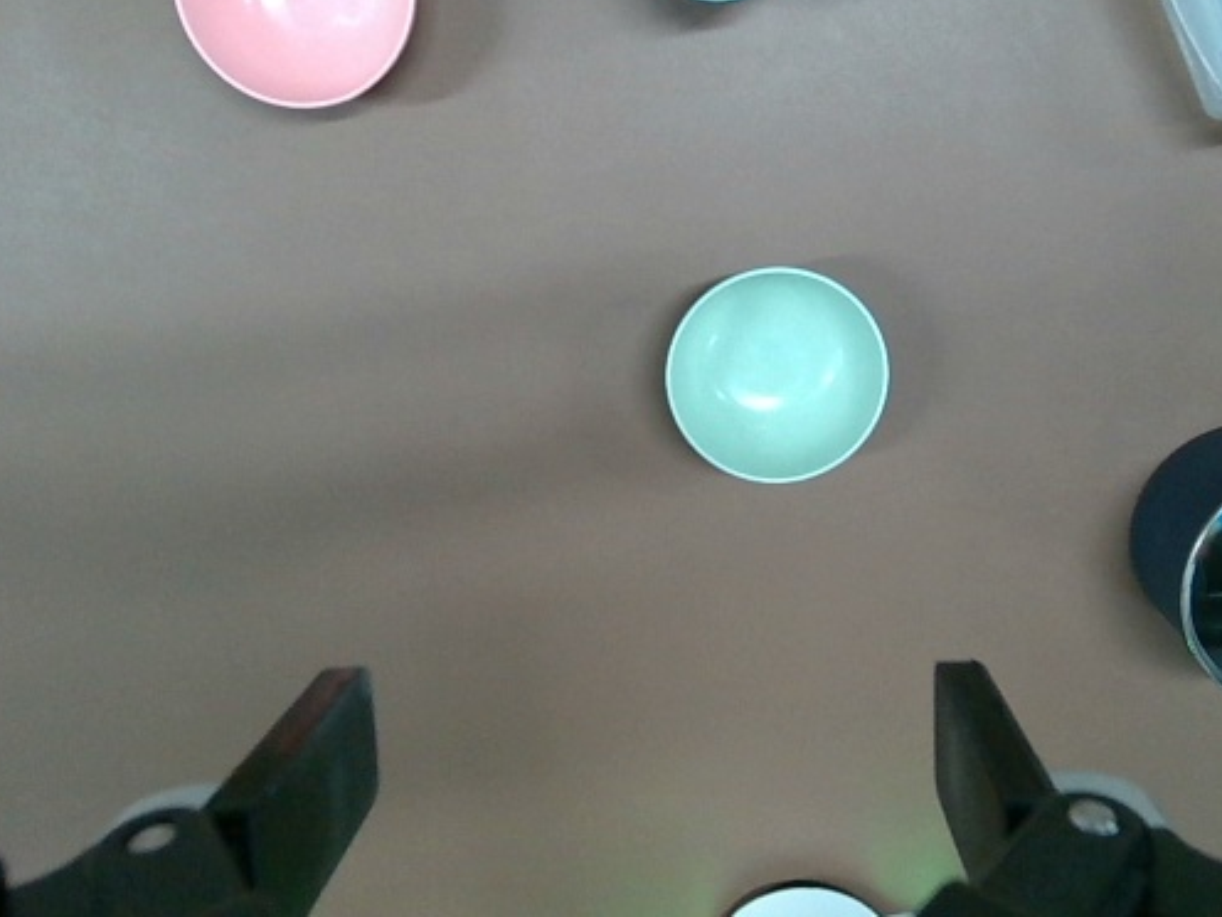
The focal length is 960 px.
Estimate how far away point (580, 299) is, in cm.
61.9
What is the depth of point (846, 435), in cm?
60.9
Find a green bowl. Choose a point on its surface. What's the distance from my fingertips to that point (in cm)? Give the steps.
Where the fingertips would meet: pixel (657, 676), depth ≈ 16.4 cm
Green bowl: pixel (777, 373), depth ≈ 62.9 cm
Forward = object depth − fingertip depth = 62.9 − 16.4 = 46.5 cm
Right of the fingertips ≈ 4.8 cm
Down from the fingertips ≈ -3.1 cm
Distance = √(forward² + right² + down²) = √(46.5² + 4.8² + (-3.1)²) = 46.8 cm
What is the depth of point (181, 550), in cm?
65.1
